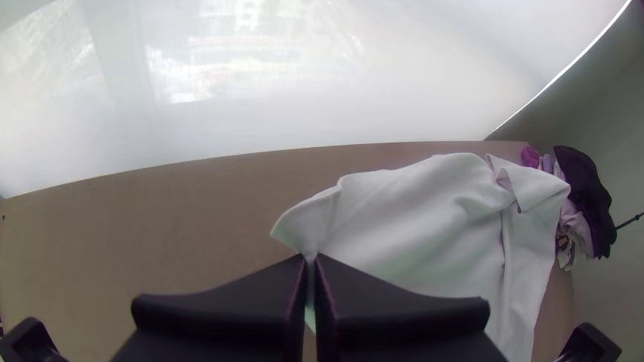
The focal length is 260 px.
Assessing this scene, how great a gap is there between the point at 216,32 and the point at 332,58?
22.9 cm

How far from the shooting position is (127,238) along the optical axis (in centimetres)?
19.4

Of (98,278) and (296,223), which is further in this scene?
(98,278)

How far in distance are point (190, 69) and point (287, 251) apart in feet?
1.186

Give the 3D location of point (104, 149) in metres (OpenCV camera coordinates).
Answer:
(-0.486, -0.079, 0.419)

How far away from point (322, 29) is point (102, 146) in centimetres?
52.1

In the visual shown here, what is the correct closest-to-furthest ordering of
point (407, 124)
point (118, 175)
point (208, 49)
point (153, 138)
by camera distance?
point (118, 175), point (208, 49), point (153, 138), point (407, 124)

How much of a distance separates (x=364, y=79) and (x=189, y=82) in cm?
37.2

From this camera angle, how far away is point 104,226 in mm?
187

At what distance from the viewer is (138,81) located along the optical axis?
34.8 centimetres

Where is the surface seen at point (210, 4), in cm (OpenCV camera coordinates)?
(-16.0, -26.5, 28.6)

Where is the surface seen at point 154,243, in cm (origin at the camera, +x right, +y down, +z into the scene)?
(-16.1, 5.9, 20.3)

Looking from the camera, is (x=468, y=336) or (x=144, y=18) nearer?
(x=468, y=336)

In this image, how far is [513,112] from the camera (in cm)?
84.9

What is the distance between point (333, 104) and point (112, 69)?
1.591 ft

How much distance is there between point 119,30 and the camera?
25.3cm

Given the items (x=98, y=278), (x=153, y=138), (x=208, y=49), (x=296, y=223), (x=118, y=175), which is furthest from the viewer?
(x=153, y=138)

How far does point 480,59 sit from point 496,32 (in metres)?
0.104

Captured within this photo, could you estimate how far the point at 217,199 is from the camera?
244 millimetres

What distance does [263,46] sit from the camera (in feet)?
1.291

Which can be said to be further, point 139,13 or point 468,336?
point 139,13

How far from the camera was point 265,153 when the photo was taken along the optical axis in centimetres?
28.6

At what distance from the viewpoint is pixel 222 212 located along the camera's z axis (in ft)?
0.788
